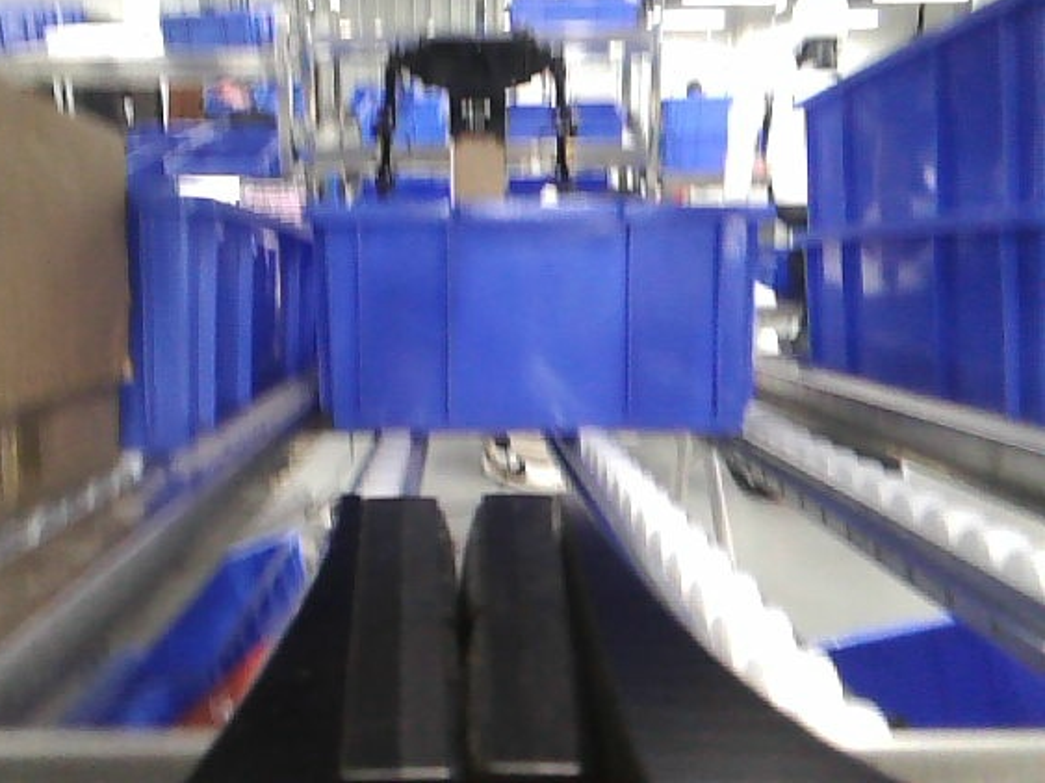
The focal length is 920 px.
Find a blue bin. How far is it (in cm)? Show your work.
Pixel: (498, 314)
Edges: (321, 313), (750, 316)
Size in pixels = √((750 - 321)² + (316 - 313)²) = 429 px
Real size ≈ 32.3 cm
Distance = focal length · real size / size in pixels = 920 · 32.3 / 429 = 69.3 cm
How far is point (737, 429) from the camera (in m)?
0.710
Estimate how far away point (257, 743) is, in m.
0.071
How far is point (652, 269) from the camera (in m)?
0.687
